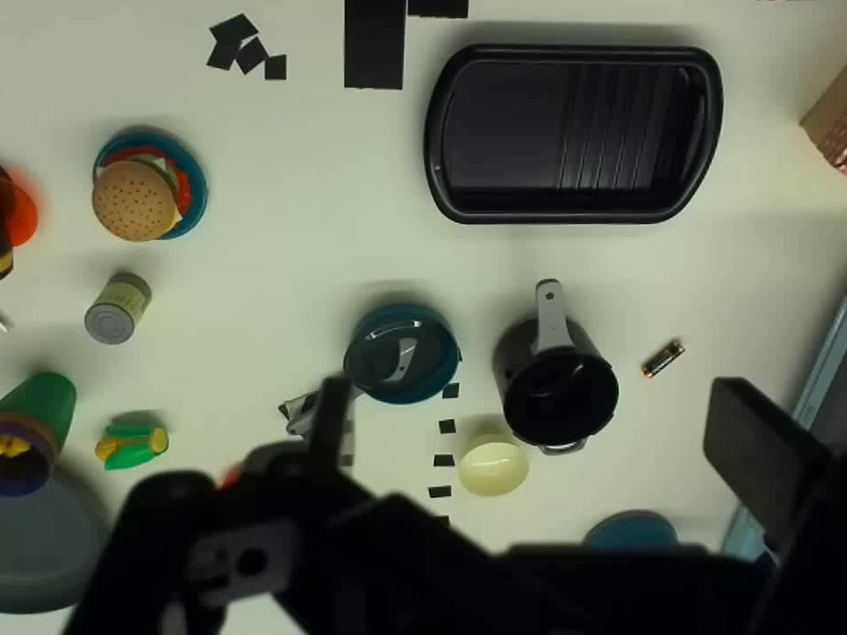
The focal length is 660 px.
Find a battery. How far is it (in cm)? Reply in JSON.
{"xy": [663, 358], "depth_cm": 70.8}
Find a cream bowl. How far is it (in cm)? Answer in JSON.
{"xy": [493, 467], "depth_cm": 76.0}
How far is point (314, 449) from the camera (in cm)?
12.4
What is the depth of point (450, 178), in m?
0.602
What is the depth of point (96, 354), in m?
0.677
